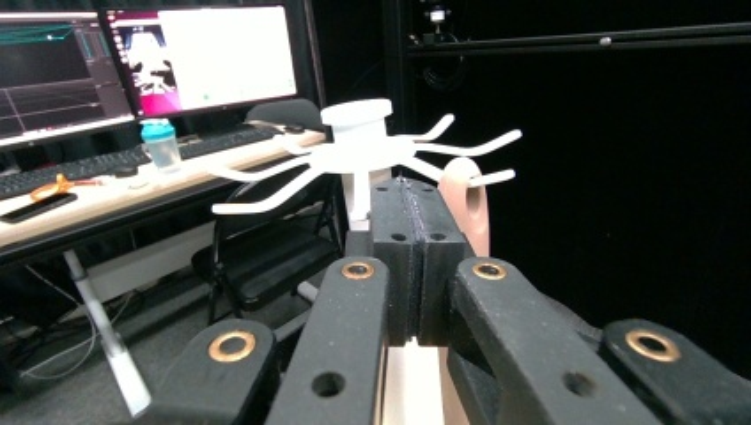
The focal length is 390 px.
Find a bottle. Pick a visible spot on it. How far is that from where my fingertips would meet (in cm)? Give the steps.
Where the fingertips would meet: pixel (409, 219), depth ≈ 11.2 cm
Bottle: pixel (158, 131), depth ≈ 115.5 cm
Ahead = object depth - fingertip depth = 115.5 - 11.2 = 104.3 cm
Right of the fingertips ≈ -66.5 cm
Down from the fingertips ≈ -24.7 cm
Total distance = √(ahead² + right² + down²) = √(104.3² + (-66.5)² + (-24.7)²) = 126.1 cm
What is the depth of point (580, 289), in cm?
127.1
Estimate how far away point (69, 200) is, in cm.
103.4
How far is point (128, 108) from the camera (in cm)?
137.1
